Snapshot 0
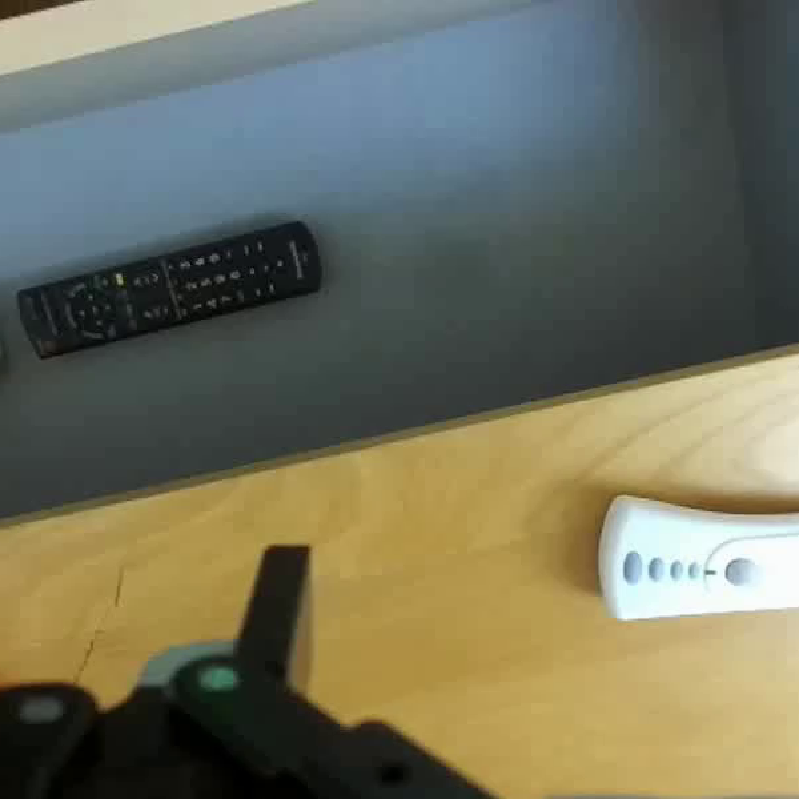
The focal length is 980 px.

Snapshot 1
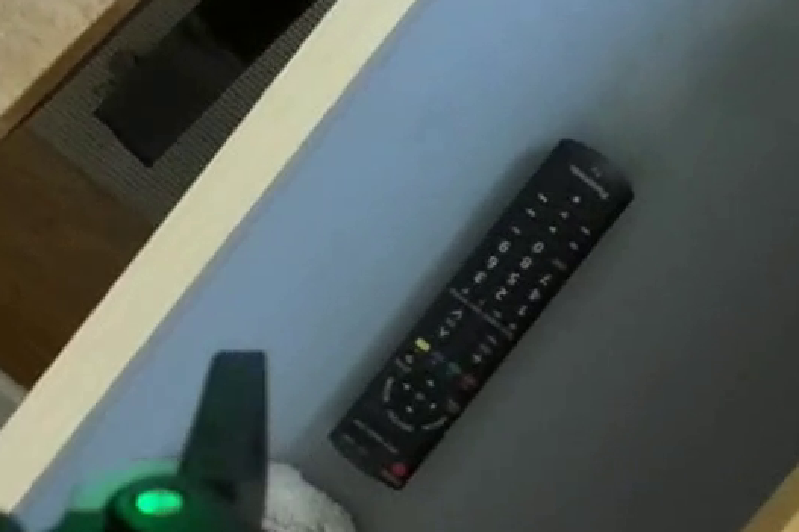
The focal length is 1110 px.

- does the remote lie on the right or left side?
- Right
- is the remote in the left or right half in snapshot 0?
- Left
